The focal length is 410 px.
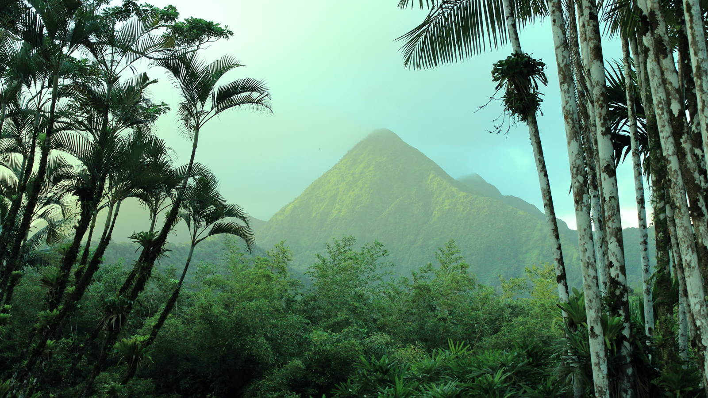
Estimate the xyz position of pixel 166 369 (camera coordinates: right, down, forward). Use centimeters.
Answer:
(-603, 548, 1320)

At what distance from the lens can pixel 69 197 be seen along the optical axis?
29.5 ft

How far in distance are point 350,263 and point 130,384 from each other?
8665mm

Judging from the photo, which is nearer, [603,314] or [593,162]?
[603,314]

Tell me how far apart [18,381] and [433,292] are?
13.1m

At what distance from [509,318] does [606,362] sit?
573 inches

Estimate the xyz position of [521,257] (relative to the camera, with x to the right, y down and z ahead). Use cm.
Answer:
(2791, 975, 6812)

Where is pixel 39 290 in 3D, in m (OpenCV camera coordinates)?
(-10.25, 2.99, 13.34)

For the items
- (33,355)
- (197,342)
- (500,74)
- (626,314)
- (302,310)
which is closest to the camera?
(626,314)

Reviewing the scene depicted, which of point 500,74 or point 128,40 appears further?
point 128,40

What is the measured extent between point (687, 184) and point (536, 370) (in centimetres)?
243

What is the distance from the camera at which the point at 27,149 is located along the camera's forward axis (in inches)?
273

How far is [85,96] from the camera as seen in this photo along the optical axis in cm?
743

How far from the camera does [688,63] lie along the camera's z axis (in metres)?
3.38

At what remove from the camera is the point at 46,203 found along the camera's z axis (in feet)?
25.5

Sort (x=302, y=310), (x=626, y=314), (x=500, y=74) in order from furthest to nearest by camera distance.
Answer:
(x=302, y=310)
(x=500, y=74)
(x=626, y=314)

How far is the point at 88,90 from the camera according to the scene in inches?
288

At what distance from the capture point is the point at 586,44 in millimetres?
4590

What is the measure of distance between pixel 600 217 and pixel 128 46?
26.0ft

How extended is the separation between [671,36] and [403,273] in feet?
209

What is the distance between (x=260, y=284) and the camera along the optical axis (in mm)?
14922

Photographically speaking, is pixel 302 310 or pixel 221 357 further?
pixel 302 310

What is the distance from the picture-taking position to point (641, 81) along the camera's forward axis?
4.71 meters
